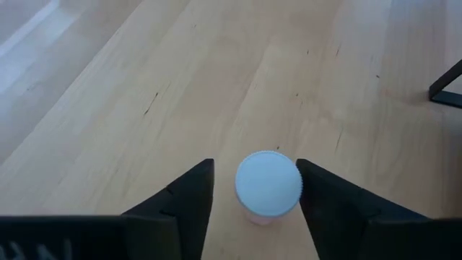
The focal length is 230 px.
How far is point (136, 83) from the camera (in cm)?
19.2
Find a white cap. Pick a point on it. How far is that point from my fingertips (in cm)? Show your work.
Where the fingertips would meet: pixel (254, 173), depth ≈ 11.0 cm
White cap: pixel (268, 177), depth ≈ 9.5 cm
Ahead = object depth - fingertip depth = 9.5 - 11.0 = -1.5 cm
Right of the fingertips ≈ 0.4 cm
Down from the fingertips ≈ -0.1 cm
Straight-line distance = sqrt(ahead^2 + right^2 + down^2) = sqrt((-1.5)^2 + 0.4^2 + (-0.1)^2) = 1.6 cm
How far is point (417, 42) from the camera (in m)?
0.202
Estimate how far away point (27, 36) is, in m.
0.222
